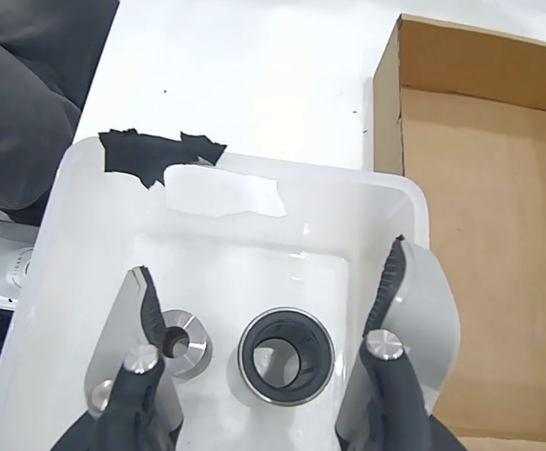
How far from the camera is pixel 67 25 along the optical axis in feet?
1.72

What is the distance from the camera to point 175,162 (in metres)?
0.21

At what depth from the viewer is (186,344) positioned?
0.691 feet

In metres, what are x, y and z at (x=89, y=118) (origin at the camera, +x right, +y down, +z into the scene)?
(-0.163, -0.094, 0.330)

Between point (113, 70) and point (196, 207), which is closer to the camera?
point (196, 207)

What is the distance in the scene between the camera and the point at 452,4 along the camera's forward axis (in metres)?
0.43

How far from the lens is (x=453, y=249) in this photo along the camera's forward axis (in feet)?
0.96

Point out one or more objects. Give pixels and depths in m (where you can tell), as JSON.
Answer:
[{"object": "clear plastic tray", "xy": [290, 201]}, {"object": "black-and-steel bearing ring", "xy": [284, 355]}, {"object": "small silver bushing", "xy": [183, 342], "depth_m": 0.211}]

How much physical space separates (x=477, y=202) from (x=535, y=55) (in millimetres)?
143

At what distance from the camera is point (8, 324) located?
488 millimetres

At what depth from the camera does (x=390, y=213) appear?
0.22 m

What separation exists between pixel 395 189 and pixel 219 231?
0.441 ft

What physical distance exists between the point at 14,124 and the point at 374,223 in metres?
0.42

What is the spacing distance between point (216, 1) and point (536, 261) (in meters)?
0.41

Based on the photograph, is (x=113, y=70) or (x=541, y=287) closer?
(x=541, y=287)

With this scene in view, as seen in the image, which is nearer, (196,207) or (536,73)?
(196,207)

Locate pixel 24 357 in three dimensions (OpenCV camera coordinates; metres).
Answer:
(-0.114, 0.060, 0.158)

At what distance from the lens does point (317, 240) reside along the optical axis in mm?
273
